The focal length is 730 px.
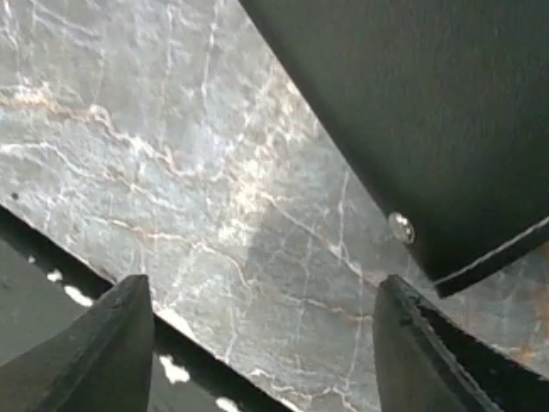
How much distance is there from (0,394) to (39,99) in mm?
118

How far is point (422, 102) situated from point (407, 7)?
1.7 cm

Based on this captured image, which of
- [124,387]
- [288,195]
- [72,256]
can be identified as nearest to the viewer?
[124,387]

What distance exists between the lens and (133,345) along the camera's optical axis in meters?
0.120

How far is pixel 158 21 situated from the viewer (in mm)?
171

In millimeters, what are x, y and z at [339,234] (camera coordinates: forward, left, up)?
(163, -14, -6)

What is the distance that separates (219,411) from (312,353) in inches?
1.26

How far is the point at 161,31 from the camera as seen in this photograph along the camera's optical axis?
0.171m

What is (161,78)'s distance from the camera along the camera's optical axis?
0.173 m

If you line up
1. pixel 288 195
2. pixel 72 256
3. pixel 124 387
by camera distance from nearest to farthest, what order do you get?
pixel 124 387 < pixel 288 195 < pixel 72 256

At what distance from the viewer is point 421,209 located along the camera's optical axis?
14.0cm

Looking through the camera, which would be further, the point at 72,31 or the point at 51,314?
the point at 51,314

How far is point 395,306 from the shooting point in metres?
0.124

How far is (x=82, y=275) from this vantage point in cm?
19.5

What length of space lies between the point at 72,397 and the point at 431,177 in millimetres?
79

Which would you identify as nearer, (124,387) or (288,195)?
(124,387)

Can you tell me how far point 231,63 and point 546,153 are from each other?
0.073m

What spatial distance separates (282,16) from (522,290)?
7.4 cm

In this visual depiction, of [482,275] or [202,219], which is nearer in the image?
[482,275]

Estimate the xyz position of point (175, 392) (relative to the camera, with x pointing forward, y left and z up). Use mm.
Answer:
(190, 26, -48)

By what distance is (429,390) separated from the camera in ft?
0.307

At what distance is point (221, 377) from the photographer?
7.27 inches

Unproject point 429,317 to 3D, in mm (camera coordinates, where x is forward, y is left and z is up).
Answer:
(118, -25, -18)
